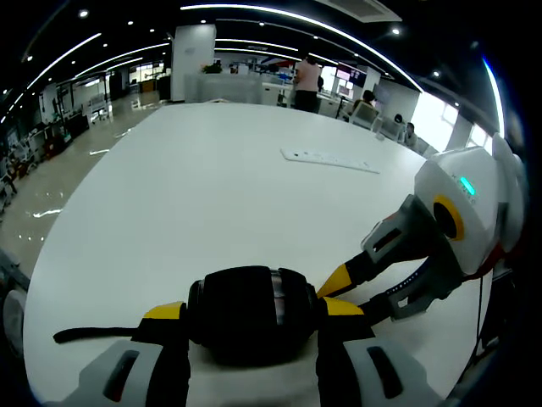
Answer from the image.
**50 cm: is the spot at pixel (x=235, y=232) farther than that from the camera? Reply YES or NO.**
NO

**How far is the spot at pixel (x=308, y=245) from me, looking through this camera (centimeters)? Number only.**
21.1

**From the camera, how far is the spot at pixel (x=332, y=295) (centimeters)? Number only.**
14.3

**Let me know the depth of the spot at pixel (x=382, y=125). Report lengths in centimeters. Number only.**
275.9

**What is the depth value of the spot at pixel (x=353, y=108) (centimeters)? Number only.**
226.1

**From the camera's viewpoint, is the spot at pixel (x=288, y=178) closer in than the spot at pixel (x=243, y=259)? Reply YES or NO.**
NO

